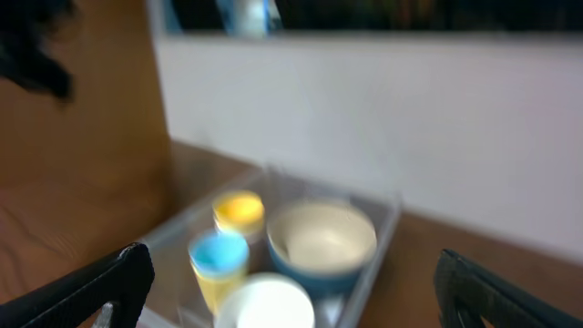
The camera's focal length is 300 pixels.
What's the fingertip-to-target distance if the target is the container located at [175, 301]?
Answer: About 43.3 centimetres.
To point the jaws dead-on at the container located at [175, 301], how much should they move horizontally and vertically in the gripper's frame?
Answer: Left by 17.5 centimetres, then down by 30.8 centimetres.
